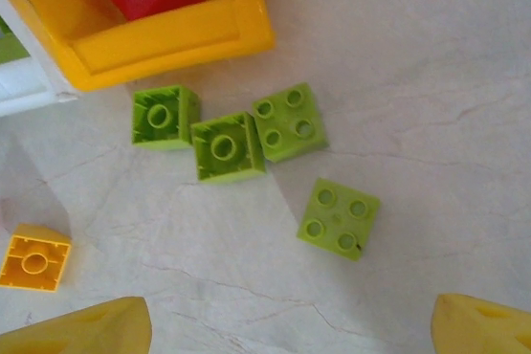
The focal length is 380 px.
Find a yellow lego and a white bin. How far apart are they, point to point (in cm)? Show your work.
Yellow lego: pixel (33, 258), depth: about 22.6 cm
White bin: pixel (15, 86), depth: about 22.0 cm
Gap across the image: about 10.3 cm
Depth gap = 22.6 - 22.0 = 0.6 cm
Total distance = sqrt(gap across the image^2 + depth gap^2) = sqrt(10.3^2 + 0.6^2) = 10.3 cm
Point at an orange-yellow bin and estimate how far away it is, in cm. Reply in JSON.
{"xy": [173, 38], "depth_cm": 19.1}
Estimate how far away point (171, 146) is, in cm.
21.5
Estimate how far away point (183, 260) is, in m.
0.218
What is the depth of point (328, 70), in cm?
20.7
